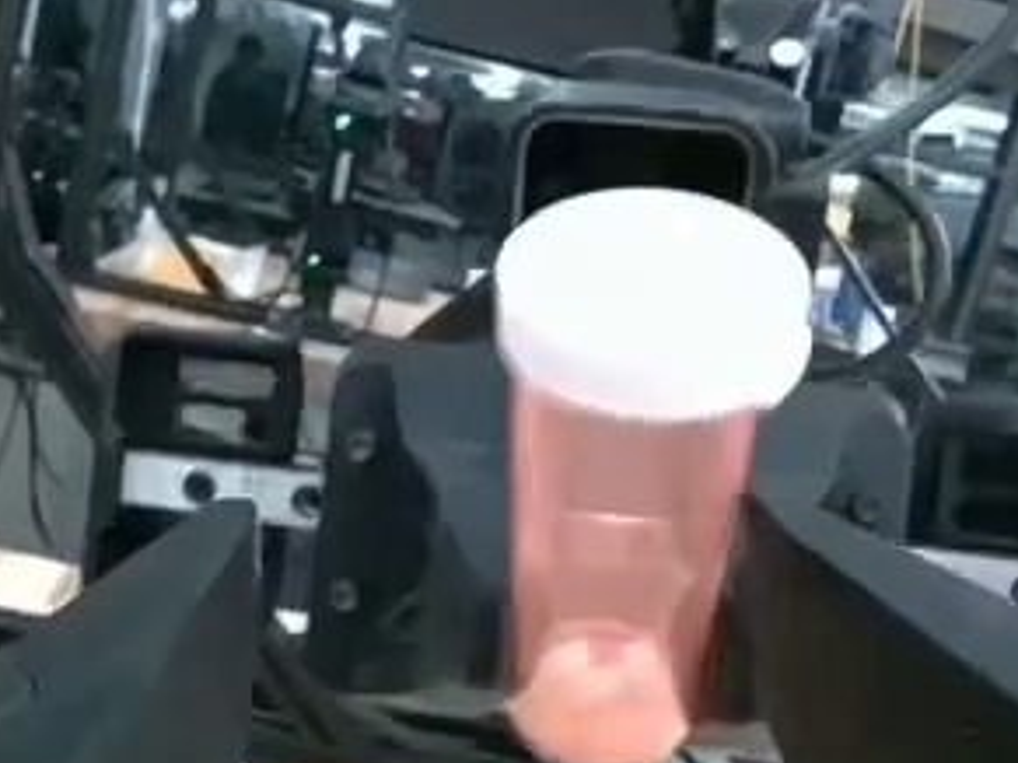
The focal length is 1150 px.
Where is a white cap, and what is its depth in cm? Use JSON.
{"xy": [648, 274], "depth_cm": 9.3}
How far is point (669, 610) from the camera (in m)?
0.107
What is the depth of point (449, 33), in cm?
429.9
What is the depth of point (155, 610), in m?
0.080
